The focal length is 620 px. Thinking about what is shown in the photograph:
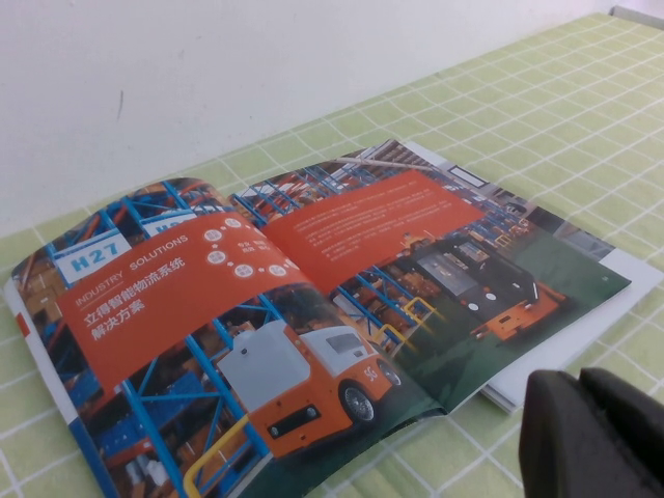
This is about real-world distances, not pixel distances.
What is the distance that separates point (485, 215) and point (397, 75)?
32.1cm

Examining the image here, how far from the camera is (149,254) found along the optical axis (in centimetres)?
47.1

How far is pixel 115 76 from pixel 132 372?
0.907 feet

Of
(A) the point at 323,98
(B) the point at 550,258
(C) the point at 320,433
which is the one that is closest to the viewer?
(C) the point at 320,433

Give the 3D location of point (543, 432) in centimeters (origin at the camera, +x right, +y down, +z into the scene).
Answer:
(3.4, 2.8, 10.0)

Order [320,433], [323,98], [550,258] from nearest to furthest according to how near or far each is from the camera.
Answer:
[320,433]
[550,258]
[323,98]

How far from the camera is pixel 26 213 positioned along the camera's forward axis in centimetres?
55.0

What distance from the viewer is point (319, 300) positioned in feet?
1.484

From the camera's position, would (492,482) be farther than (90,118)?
No

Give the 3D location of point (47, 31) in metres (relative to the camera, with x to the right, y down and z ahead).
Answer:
(-0.215, -0.174, 0.484)

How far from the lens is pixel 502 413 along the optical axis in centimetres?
42.9

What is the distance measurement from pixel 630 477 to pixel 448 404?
0.351 metres

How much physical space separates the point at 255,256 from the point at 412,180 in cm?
23.6

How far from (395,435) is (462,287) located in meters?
0.149

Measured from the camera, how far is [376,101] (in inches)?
32.96

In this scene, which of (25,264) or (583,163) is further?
(583,163)

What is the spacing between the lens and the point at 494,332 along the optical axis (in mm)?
472

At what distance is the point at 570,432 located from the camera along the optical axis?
0.286 feet

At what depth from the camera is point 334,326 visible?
0.433 meters

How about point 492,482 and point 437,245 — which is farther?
point 437,245

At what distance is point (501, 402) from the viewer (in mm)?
430

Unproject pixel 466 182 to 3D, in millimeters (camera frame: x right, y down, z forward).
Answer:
(143, -79, 651)

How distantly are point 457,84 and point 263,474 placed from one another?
0.686 meters
